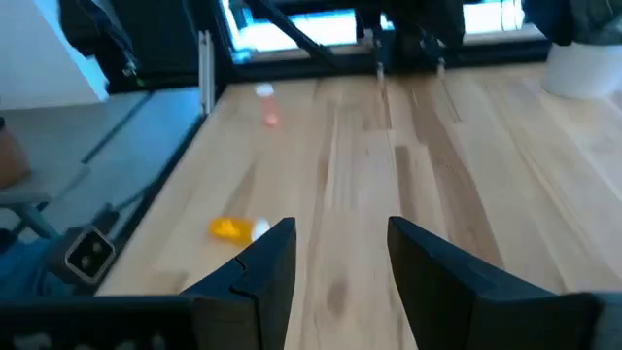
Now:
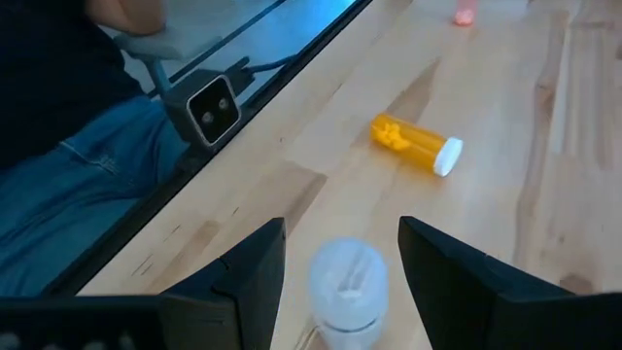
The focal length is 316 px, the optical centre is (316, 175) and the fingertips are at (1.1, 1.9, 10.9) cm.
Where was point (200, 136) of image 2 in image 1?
[82, 278]
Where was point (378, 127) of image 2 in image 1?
[216, 227]
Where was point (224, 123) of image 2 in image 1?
[101, 259]
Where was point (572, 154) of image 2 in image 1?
[338, 205]
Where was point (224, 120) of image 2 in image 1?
[100, 257]
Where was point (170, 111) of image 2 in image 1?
[50, 267]
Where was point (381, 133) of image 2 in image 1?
[219, 230]
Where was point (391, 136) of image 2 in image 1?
[227, 230]
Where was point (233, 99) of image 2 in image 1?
[104, 239]
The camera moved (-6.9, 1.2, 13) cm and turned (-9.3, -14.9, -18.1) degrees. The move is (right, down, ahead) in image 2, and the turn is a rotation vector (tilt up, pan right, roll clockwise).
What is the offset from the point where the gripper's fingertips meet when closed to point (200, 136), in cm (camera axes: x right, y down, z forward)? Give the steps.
Match in image 1: (82, 278)
Lens distortion: small
With the camera's turn undone = (82, 278) rotated by (9.3, 14.9, 18.1) degrees = (184, 161)
Disparity in y = 161 - 136 = 25 px
Pixels from centre = 161 - 175 = -14 px
Depth = (focal length × move down - pixels from centre × move ahead) / disparity = (316 × 1.2 - (-14) × 13) / 25 = (379.2 - (-182)) / 25 = 561.2 / 25 = 22.4 cm
Right of the camera = (x - centre x) × depth / focal length = (200 - 316) × 22.4 / 316 = -8.2 cm
Down from the camera = (y - centre y) × depth / focal length = (136 - 175) × 22.4 / 316 = -2.8 cm
Offset = (right, down, depth) - fingertips = (-8.2, -2.8, 22.4) - (1.1, 1.9, 10.9) = (-9.3, -4.7, 11.5) cm
Would closing now pinch that exact spot? no
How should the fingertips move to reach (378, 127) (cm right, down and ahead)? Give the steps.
Match in image 1: (216, 227)
Lens distortion: small
With the camera's turn undone = (216, 227) rotated by (9.3, 14.9, 18.1) degrees = (298, 155)
Disparity in x = 298 - 378 = -80 px
Pixels from centre = 298 - 316 = -18 px
Depth = (focal length × move right - pixels from centre × move ahead) / disparity = (316 × (-6.9) - (-18) × 13) / (-80) = (-2180.4 - (-234)) / (-80) = -1946.4 / (-80) = 24.3 cm
Right of the camera = (x - centre x) × depth / focal length = (378 - 316) × 24.3 / 316 = 4.8 cm
Down from the camera = (y - centre y) × depth / focal length = (127 - 175) × 24.3 / 316 = -3.7 cm
Offset = (right, down, depth) - fingertips = (4.8, -3.7, 24.3) - (1.1, 1.9, 10.9) = (3.7, -5.6, 13.4) cm
Would closing now pinch that exact spot? no
